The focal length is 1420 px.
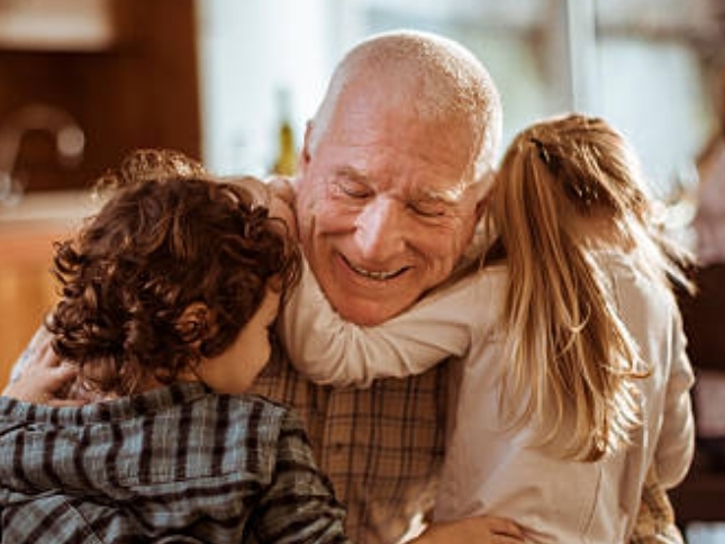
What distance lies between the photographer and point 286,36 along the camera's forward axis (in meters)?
6.11

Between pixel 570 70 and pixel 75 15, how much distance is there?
2.01m

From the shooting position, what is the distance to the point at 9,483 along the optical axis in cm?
137

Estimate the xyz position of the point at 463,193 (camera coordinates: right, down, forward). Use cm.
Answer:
(11, -8, 151)

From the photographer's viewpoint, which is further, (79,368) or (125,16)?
(125,16)

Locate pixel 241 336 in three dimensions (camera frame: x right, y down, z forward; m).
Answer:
(-0.12, 0.06, 1.38)

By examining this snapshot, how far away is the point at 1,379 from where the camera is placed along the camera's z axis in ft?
9.89

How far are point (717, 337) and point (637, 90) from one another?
291 cm

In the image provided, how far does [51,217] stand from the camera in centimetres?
552

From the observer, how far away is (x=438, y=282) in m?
1.54

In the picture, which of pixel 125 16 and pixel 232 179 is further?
pixel 125 16

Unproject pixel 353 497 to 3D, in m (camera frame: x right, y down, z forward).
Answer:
(-0.01, 0.26, 1.65)

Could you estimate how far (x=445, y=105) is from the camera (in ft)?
4.84

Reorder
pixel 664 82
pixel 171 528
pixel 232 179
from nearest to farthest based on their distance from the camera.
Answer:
pixel 171 528 → pixel 232 179 → pixel 664 82

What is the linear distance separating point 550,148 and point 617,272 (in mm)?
154

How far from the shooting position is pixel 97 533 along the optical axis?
1.34 metres

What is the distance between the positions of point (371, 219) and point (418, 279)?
0.30 feet

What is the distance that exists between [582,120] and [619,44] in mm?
3997

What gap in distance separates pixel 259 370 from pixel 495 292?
27 cm

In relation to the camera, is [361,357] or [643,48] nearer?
[361,357]

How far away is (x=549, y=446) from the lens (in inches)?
57.6

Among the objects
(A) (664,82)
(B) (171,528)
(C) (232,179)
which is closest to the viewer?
(B) (171,528)

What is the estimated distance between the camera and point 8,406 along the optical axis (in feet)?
4.66
